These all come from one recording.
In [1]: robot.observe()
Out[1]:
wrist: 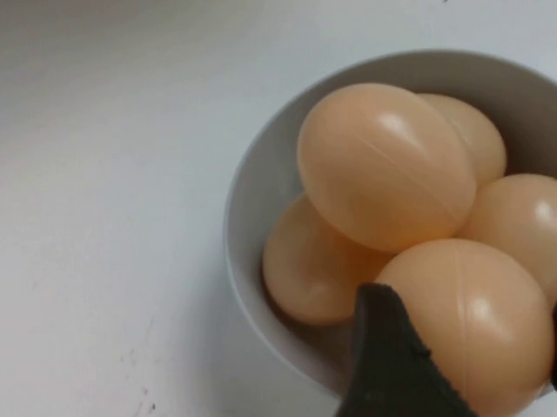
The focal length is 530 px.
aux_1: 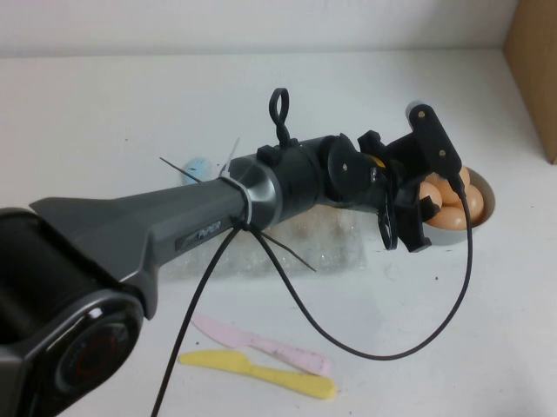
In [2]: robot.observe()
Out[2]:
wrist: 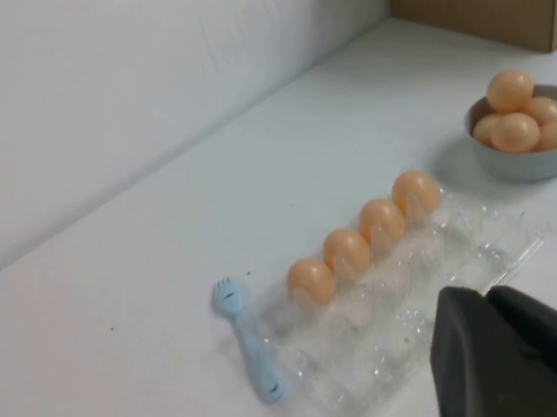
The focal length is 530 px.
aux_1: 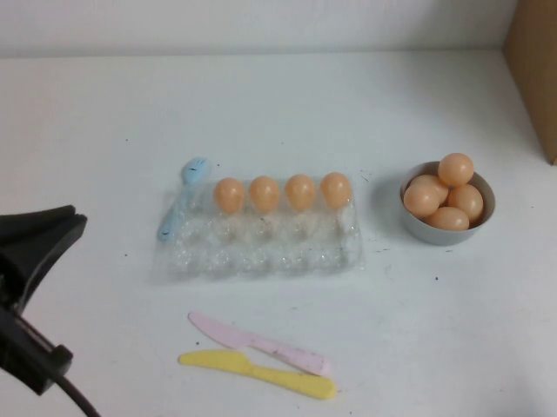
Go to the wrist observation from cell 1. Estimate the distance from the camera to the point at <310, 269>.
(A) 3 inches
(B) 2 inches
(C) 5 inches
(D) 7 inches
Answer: (D) 7 inches
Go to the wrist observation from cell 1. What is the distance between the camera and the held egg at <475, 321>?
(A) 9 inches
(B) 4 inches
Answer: (B) 4 inches
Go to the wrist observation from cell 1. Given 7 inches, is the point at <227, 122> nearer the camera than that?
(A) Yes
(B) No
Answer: (B) No
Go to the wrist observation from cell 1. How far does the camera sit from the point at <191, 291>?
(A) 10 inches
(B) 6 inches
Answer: (A) 10 inches
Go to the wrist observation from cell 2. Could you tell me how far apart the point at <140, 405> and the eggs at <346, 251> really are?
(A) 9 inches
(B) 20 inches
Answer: (A) 9 inches
